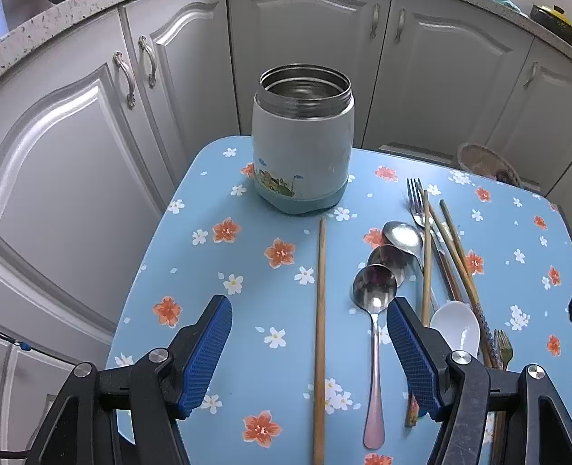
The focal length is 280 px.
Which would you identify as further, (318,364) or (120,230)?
(120,230)

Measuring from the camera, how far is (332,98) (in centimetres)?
20.2

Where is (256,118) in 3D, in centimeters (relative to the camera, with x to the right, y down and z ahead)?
(-2.7, -9.9, 23.0)

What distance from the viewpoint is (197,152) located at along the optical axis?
71.1cm

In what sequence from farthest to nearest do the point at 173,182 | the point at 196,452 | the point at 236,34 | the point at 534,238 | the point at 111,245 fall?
1. the point at 236,34
2. the point at 173,182
3. the point at 111,245
4. the point at 534,238
5. the point at 196,452

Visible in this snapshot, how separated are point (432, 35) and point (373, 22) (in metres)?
0.171

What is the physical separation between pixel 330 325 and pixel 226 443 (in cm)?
13.7

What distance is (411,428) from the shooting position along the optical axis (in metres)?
0.172

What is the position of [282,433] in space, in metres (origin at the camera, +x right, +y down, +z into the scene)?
(-0.006, 0.157, 0.178)

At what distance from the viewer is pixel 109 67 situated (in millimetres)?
314

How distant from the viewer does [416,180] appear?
1.077ft

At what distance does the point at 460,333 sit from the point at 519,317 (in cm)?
10.1

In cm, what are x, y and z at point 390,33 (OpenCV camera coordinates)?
(27.9, -55.9, 59.6)

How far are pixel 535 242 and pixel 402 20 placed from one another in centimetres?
65.4

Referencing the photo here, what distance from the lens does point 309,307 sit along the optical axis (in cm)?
24.0

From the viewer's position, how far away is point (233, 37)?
0.696 metres

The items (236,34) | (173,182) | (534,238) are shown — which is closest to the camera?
(534,238)

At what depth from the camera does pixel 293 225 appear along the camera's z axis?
29.0 centimetres

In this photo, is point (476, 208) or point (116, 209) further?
point (116, 209)

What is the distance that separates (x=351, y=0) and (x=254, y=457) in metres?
0.899

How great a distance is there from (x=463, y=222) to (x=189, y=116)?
2.048 ft

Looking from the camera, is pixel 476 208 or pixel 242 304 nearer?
pixel 242 304

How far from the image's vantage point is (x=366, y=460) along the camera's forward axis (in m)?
0.160
